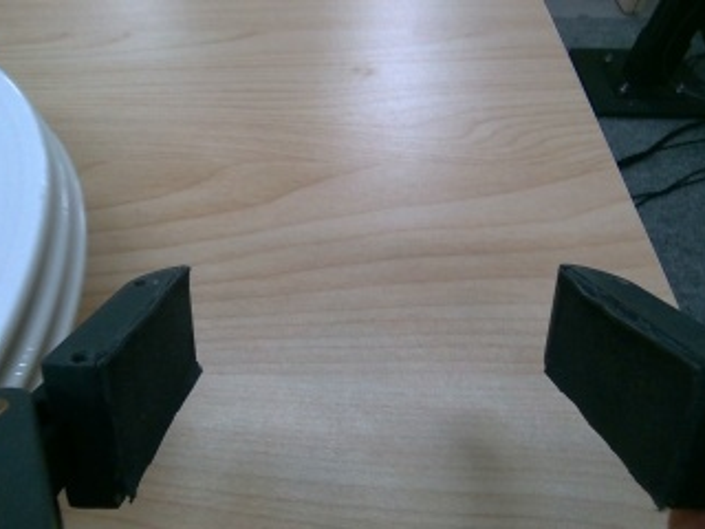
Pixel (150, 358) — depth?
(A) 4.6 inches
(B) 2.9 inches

B

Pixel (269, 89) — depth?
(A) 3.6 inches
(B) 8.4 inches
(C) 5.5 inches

B

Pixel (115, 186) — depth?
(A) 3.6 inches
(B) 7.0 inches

B

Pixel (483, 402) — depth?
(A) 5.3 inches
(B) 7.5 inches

A

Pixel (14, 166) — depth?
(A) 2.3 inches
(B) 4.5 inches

B

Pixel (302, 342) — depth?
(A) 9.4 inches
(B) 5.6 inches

B

